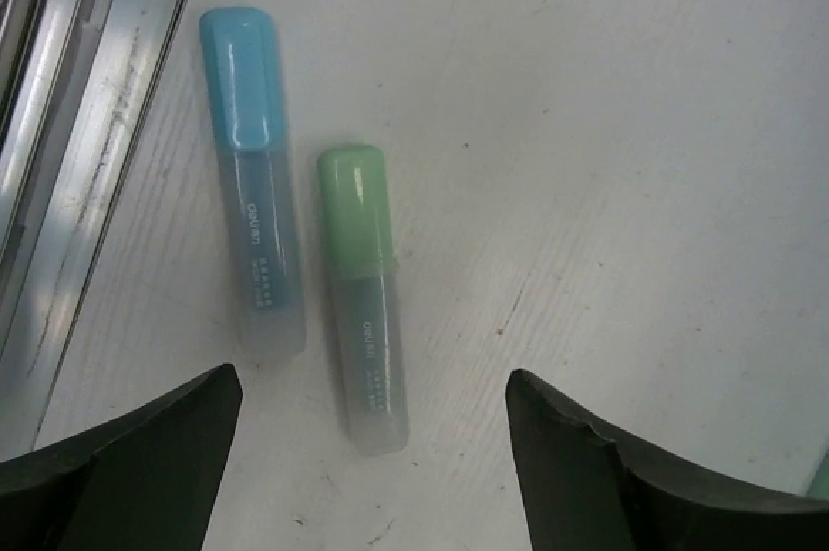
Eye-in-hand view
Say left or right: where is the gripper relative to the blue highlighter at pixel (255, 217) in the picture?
Right
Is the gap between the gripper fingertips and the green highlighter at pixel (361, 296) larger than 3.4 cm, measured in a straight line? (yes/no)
Yes
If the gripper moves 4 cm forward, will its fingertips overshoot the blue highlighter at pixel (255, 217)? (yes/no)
No
